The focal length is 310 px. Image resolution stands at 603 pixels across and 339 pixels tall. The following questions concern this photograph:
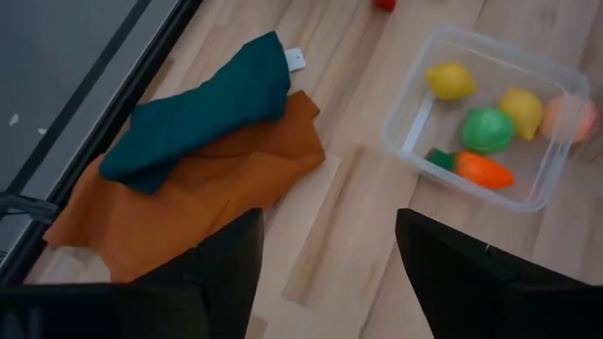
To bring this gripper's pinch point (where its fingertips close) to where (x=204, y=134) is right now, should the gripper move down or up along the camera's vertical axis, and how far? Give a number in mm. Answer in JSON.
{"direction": "up", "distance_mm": 61}

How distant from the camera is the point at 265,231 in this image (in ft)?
1.194

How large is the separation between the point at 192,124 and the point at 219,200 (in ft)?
0.302

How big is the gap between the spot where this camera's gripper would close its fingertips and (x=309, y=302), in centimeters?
25.9

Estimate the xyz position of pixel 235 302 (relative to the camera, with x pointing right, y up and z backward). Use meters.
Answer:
(-0.017, -0.033, -0.076)

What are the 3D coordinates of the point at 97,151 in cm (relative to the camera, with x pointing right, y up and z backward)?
(-27.5, 2.8, -40.3)

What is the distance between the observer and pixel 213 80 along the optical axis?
0.394 meters

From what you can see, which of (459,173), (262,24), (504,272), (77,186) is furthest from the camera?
(262,24)

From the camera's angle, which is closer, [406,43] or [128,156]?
[128,156]

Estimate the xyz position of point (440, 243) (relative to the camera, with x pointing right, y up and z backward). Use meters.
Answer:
(0.035, -0.018, -0.078)

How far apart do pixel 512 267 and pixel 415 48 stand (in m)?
0.412

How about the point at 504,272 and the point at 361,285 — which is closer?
the point at 504,272

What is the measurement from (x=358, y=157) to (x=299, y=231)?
11.5 cm

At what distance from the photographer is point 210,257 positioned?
2.71 inches

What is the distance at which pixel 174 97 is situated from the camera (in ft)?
1.362

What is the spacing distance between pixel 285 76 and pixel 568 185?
1.161ft

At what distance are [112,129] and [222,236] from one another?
16.39 inches

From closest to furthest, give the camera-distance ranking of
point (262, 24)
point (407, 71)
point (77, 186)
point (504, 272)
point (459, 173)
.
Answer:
1. point (504, 272)
2. point (459, 173)
3. point (77, 186)
4. point (407, 71)
5. point (262, 24)

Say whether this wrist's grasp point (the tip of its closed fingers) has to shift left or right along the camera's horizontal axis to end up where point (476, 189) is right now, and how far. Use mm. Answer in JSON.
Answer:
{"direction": "right", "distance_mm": 154}

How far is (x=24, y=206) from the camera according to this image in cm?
37.0

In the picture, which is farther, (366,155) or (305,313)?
(366,155)

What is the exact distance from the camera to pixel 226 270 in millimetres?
69

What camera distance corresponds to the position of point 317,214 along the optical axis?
0.363m

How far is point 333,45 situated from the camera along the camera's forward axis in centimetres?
42.8

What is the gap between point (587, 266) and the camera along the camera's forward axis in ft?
1.047

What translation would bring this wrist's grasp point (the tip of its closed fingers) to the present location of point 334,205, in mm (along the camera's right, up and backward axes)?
(27, -21, -254)

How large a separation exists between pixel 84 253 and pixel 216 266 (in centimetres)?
40.2
